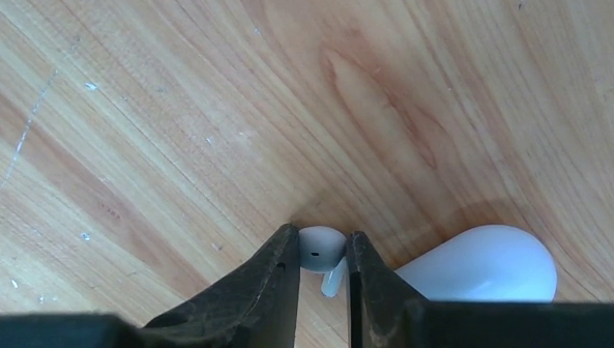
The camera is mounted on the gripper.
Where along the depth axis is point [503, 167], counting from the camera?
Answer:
13.3 cm.
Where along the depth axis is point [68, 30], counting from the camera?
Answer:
12.2 cm.
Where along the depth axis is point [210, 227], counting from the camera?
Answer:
15.3 cm.
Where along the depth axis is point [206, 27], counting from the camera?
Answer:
11.9 cm.
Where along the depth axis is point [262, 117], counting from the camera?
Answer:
13.1 cm.
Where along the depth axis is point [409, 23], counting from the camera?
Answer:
11.4 cm.
